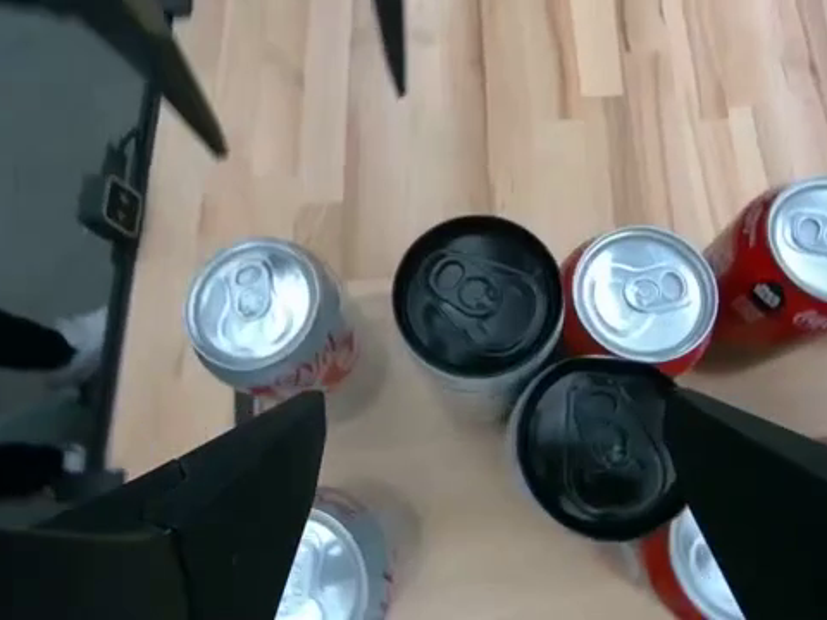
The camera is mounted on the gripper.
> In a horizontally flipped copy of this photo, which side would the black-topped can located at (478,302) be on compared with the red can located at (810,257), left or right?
right
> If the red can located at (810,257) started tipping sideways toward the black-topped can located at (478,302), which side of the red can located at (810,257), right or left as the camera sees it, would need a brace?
left
